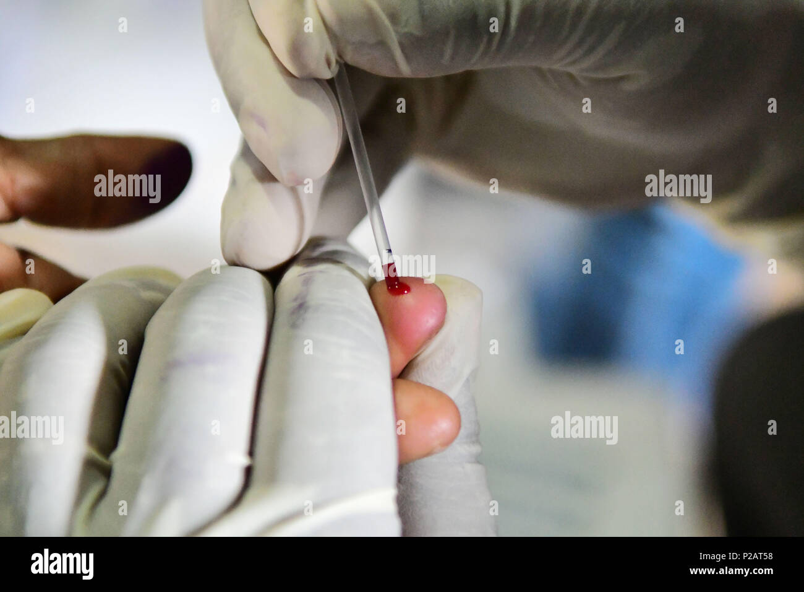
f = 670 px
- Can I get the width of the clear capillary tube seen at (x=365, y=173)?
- 0.2 cm
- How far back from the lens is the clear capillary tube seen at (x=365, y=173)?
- 11.9 cm
